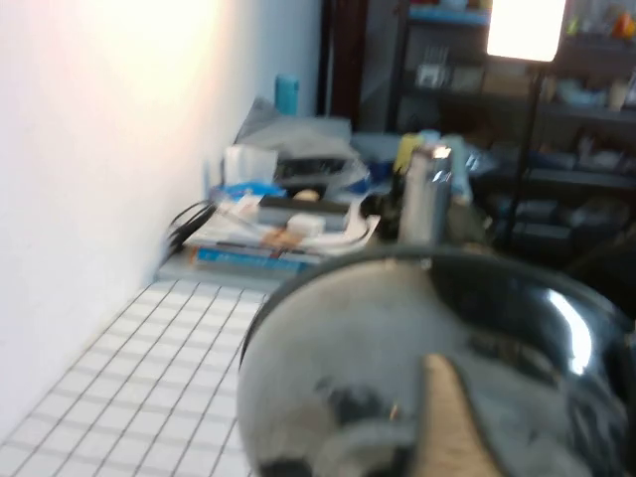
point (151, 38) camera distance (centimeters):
105.3
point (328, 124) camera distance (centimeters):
213.3
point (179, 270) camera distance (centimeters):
118.5
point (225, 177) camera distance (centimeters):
158.5
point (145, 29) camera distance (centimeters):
102.0
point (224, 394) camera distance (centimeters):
83.5
